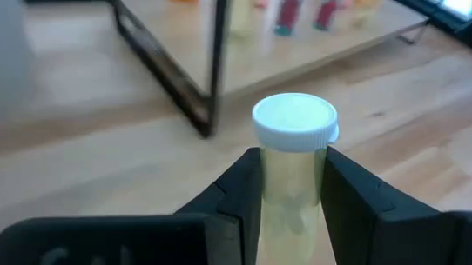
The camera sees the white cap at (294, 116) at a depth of 8.4 centimeters.
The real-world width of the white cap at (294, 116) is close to 2.4 centimeters.
